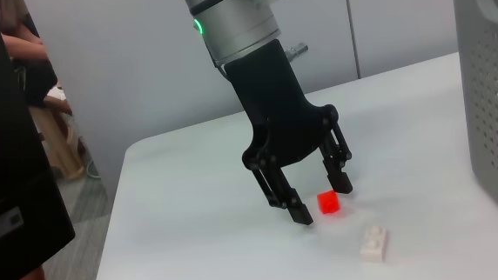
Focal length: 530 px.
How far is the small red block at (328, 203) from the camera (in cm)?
46.1
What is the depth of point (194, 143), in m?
0.657
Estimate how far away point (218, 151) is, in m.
0.620
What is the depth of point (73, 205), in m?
2.276
